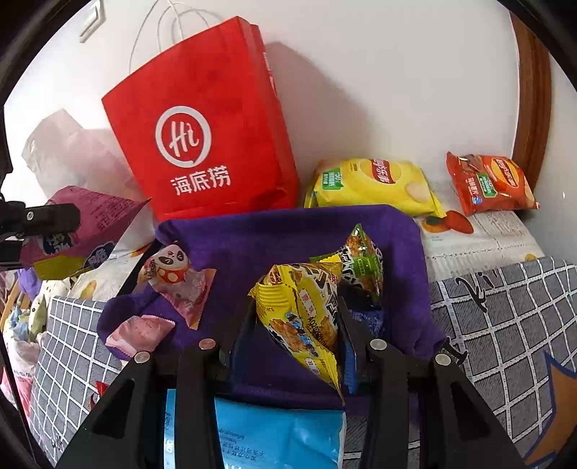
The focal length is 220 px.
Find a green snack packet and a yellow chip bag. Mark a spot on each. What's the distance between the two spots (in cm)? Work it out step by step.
Green snack packet: pixel (361, 258), depth ≈ 17.4 cm
Yellow chip bag: pixel (399, 184), depth ≈ 26.4 cm
Difference in the image plane ≈ 12.5 cm
Depth difference = 26.4 − 17.4 = 9.0 cm
Straight-line distance = √(difference in the image plane² + depth difference²) = √(12.5² + 9.0²) = 15.4 cm
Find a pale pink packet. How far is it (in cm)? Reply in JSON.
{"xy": [139, 333], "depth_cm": 17.0}
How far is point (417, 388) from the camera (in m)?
0.061
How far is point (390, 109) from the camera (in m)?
0.270
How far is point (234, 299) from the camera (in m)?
0.222
